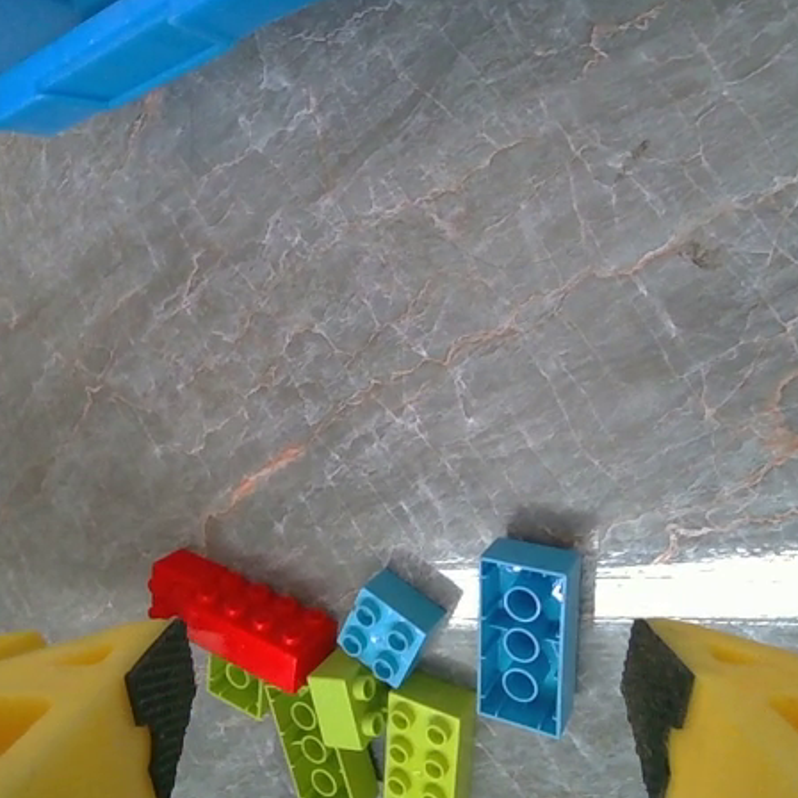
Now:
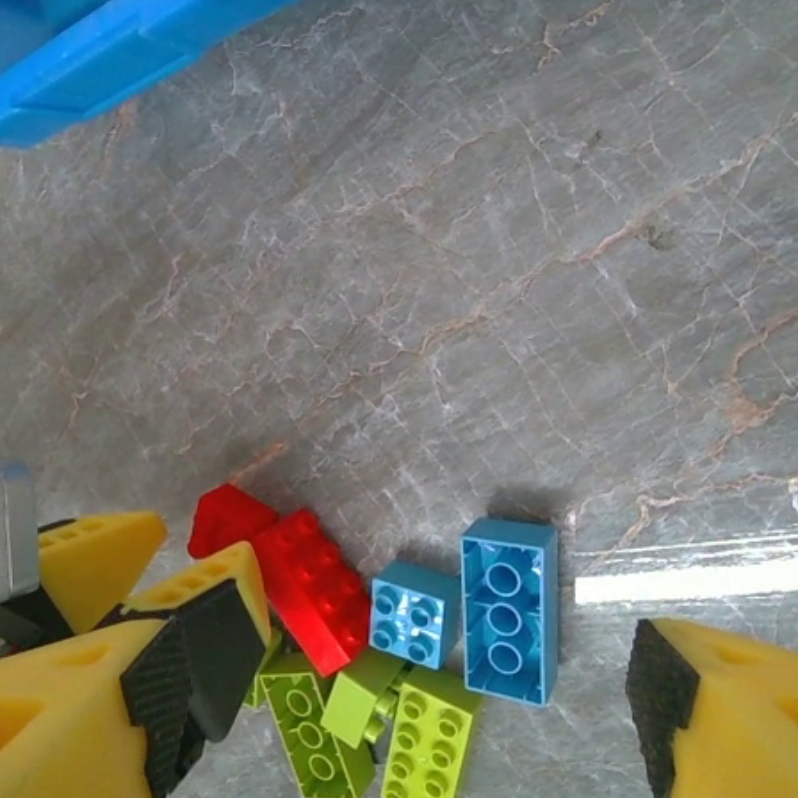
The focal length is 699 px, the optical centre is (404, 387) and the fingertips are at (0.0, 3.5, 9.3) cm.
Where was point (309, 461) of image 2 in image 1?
[325, 469]
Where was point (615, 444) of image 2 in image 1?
[646, 469]
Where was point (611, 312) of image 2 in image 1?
[649, 331]
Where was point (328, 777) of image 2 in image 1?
[330, 793]
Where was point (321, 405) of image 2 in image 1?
[340, 412]
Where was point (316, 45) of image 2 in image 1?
[350, 40]
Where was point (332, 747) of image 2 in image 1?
[335, 763]
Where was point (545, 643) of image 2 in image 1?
[563, 672]
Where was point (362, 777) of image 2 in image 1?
[364, 794]
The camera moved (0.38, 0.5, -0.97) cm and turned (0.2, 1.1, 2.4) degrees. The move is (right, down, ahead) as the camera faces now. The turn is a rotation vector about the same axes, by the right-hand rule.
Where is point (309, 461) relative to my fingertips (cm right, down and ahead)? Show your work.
Same point in image 1: (325, 469)
Lens distortion: small
Without the rotation = (325, 469) rotated by (-0.2, -1.1, -2.4) degrees = (315, 475)
Disparity in y = 475 − 461 = 14 px
Pixels from centre = 475 − 387 = 88 px
Depth = (focal length × move down − pixels from centre × move ahead) / disparity = (699 × 0.5 − 88 × (-0.97)) / 14 = (349.5 − (-85.36)) / 14 = 434.86 / 14 = 31.1 cm
Right of the camera = (x − centre x) × depth / focal length = (309 − 404) × 31.1 / 699 = -4.2 cm
Down from the camera = (y − centre y) × depth / focal length = (461 − 387) × 31.1 / 699 = 3.3 cm
From the fingertips = (right, down, depth) − fingertips = (-4.2, 3.3, 31.1) − (0.0, 3.5, 9.3) = (-4.2, -0.2, 21.8) cm
If I closed now, would that point be between the fingertips? no
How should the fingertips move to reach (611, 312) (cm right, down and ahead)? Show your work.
Same point in image 1: (649, 331)
Lens distortion: small
Without the rotation = (649, 331) rotated by (-0.2, -1.1, -2.4) degrees = (631, 324)
Disparity in x = 631 − 611 = 20 px
Pixels from centre = 631 − 404 = 227 px
Depth = (focal length × move right − pixels from centre × move ahead) / disparity = (699 × 0.38 − 227 × (-0.97)) / 20 = (265.62 − (-220.19)) / 20 = 485.81 / 20 = 24.3 cm
Right of the camera = (x − centre x) × depth / focal length = (611 − 404) × 24.3 / 699 = 7.2 cm
Down from the camera = (y − centre y) × depth / focal length = (312 − 387) × 24.3 / 699 = -2.6 cm
From the fingertips = (right, down, depth) − fingertips = (7.2, -2.6, 24.3) − (0.0, 3.5, 9.3) = (7.2, -6.1, 15.0) cm
If I closed now, would that point be between the fingertips? no
